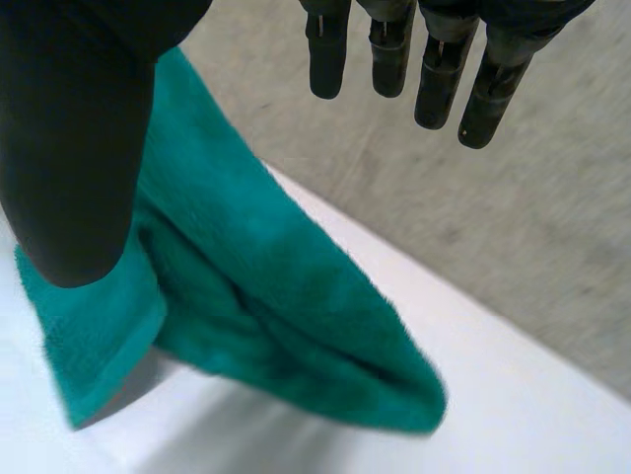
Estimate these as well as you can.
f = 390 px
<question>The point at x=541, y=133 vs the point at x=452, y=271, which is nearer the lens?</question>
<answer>point at x=541, y=133</answer>
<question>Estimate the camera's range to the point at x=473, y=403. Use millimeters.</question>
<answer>436</answer>
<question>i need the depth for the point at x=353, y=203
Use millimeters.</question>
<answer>708</answer>
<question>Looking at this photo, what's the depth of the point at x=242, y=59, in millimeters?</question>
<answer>761</answer>
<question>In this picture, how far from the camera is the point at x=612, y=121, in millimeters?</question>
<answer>505</answer>
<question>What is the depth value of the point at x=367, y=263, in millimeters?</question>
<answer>606</answer>
